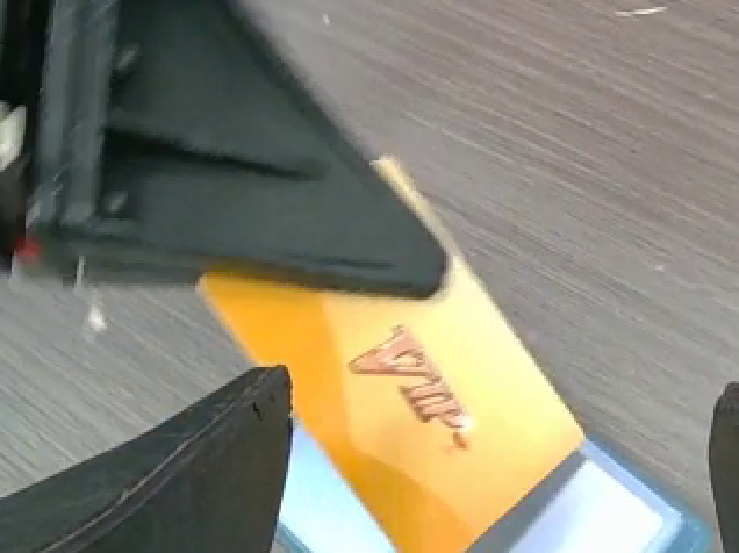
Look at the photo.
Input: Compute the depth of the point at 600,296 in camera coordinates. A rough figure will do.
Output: 36 centimeters
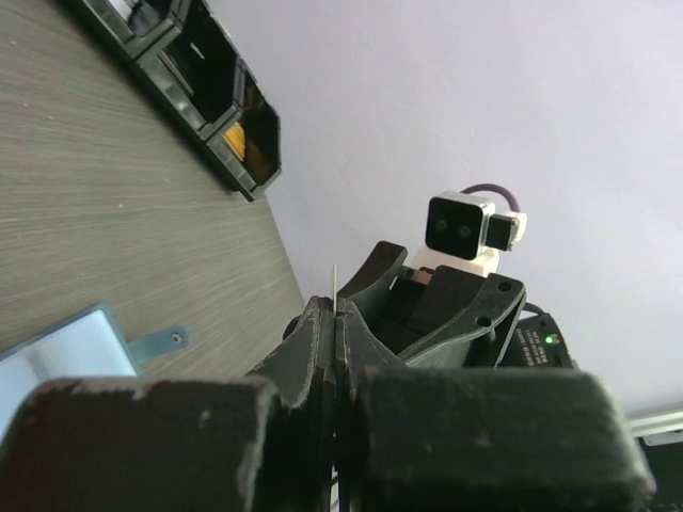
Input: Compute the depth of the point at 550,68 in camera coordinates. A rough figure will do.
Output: 69 centimeters
